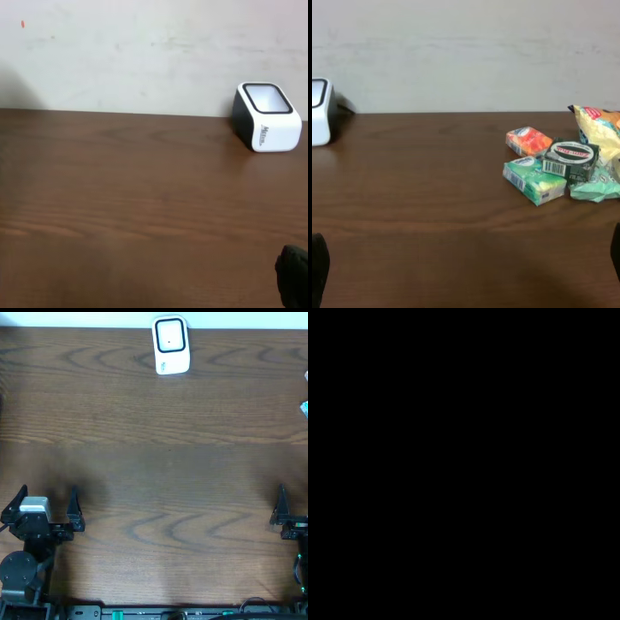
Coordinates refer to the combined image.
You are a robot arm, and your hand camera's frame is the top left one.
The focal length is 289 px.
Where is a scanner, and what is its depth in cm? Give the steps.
Location: (267, 115)
Edges: (231, 117), (300, 117)
Apparent size = 300 - 231 = 69 px
Real size: about 11.7 cm
Depth = focal length * real size / apparent size = 289 * 11.7 / 69 = 49.0 cm
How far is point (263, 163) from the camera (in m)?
0.464
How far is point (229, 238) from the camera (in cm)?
32.7
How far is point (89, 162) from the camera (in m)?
0.445
